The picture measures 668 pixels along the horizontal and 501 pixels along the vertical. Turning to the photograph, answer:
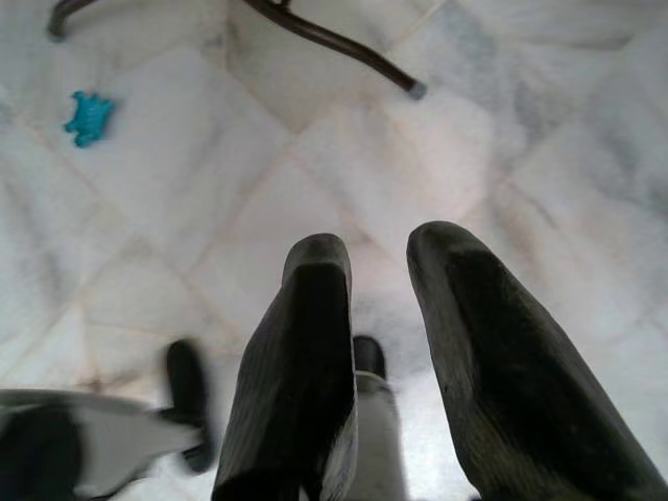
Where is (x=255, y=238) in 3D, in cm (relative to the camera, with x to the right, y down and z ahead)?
(-12.6, -1.4, 65.5)

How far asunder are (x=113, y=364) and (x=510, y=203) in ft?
2.194

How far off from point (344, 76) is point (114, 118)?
0.387m

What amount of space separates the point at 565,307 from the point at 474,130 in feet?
0.973

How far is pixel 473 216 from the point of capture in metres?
0.635

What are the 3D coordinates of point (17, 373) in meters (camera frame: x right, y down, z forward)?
(-0.515, 0.202, 0.673)

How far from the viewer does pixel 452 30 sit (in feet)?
2.160

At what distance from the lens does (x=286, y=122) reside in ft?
2.179

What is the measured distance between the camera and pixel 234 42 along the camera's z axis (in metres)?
0.683

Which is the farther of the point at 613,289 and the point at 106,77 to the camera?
the point at 106,77

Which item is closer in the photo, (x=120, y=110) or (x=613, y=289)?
(x=613, y=289)

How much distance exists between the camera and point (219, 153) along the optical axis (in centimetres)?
66.9

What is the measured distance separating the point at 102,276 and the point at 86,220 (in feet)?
0.314

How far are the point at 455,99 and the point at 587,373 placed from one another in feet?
2.147

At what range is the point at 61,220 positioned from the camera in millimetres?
683

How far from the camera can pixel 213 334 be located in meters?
0.651

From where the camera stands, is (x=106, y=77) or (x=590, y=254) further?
(x=106, y=77)

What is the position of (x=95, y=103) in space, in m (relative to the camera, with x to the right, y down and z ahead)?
(-0.393, -0.235, 0.679)

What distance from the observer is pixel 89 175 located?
2.245 ft

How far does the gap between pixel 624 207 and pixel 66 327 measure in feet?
2.906

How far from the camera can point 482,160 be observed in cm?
64.0
